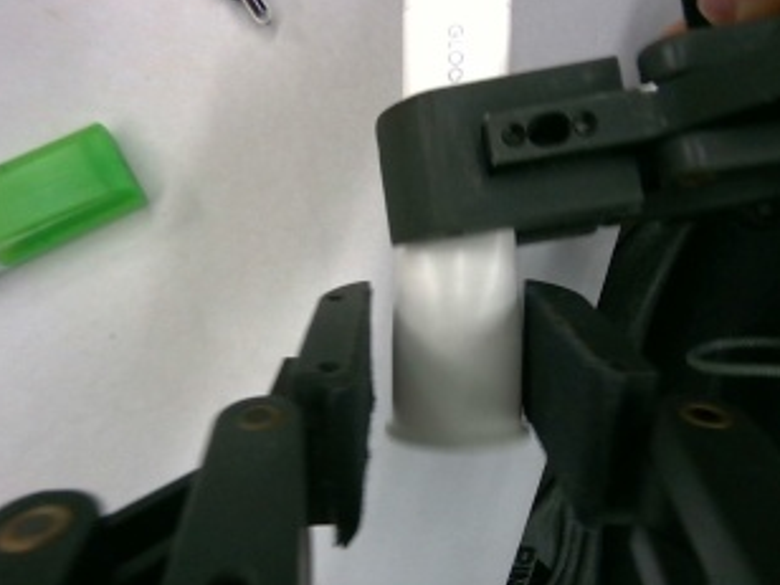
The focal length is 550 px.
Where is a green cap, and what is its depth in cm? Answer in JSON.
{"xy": [29, 206], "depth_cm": 14.0}
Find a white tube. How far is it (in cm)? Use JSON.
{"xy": [457, 358], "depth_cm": 8.1}
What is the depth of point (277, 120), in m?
0.166
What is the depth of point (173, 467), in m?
0.161
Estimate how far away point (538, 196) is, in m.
0.075
